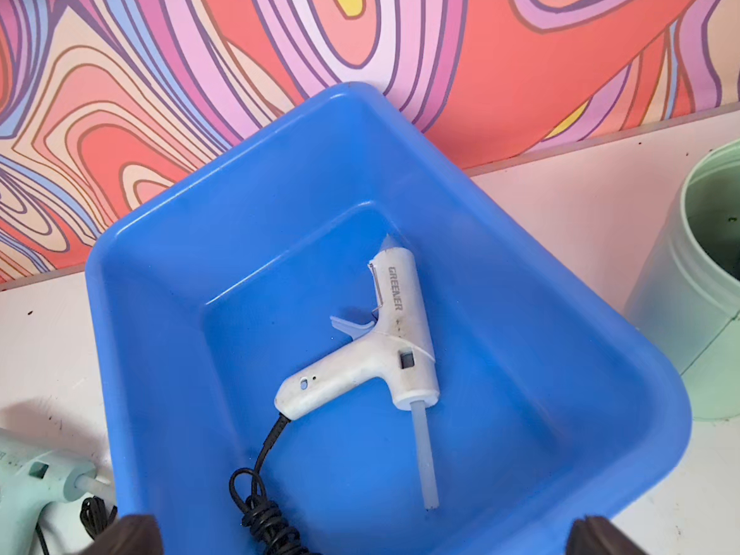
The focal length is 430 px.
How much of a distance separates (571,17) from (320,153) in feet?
0.882

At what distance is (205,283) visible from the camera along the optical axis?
1.552 ft

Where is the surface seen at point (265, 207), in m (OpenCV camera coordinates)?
(-0.113, -0.069, 0.463)

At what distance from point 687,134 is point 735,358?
0.304 m

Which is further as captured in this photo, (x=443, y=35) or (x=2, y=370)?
(x=2, y=370)

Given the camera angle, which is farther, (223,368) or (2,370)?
(2,370)

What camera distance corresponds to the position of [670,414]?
8.07 inches

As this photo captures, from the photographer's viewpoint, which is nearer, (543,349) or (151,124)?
(543,349)

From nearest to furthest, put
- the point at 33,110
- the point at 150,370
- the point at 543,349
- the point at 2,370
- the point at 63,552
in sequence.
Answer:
the point at 543,349 → the point at 150,370 → the point at 63,552 → the point at 33,110 → the point at 2,370

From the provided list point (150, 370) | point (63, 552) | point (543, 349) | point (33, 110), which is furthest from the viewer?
point (33, 110)

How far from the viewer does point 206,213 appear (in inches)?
17.23

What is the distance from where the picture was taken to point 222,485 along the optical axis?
338 mm

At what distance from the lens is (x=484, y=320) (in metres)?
0.377

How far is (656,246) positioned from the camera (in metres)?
0.259

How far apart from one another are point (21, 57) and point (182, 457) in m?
0.395

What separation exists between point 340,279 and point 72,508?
0.340 meters

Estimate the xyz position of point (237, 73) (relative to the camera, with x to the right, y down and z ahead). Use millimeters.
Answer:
(-135, -193, 446)

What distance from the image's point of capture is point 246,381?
0.424 meters

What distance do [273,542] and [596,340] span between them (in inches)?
10.32

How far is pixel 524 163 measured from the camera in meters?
0.498

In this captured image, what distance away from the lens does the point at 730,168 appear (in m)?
0.249

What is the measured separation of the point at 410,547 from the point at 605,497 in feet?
0.552

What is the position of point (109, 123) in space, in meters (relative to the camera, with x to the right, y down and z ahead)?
(-0.288, -0.157, 0.479)
